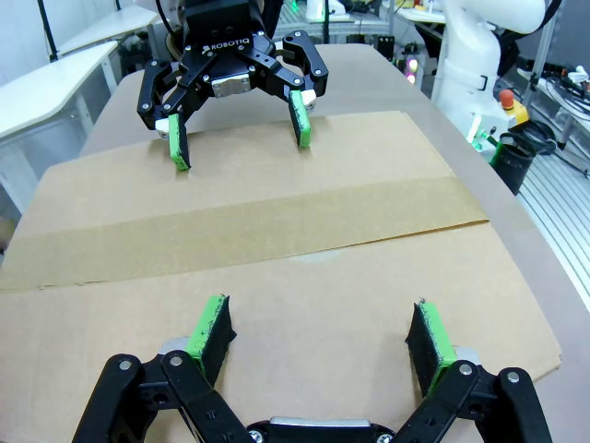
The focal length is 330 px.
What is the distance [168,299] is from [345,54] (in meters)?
0.67

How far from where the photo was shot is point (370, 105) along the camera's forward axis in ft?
1.65

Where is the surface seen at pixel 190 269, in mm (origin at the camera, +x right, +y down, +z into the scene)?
(-57, 23, 175)

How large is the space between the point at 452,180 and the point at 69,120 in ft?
3.76

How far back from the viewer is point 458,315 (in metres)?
0.14

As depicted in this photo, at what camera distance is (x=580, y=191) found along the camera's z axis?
22.09 inches

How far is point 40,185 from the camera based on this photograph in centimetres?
24.1

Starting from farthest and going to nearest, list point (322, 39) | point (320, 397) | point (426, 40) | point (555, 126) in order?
point (426, 40), point (322, 39), point (555, 126), point (320, 397)

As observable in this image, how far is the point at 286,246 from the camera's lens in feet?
0.60

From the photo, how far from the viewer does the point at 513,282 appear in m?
0.15

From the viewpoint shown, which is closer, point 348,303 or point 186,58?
point 348,303

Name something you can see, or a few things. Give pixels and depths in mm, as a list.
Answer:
- box [277,232]: 191 mm

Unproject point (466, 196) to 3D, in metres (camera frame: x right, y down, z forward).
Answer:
(0.115, -0.020, 0.204)

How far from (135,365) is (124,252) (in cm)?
11.3

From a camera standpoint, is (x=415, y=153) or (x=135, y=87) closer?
(x=415, y=153)

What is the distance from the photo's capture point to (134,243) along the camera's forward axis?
0.19 m

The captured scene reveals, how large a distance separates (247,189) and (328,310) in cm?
10.2

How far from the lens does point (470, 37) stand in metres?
0.49
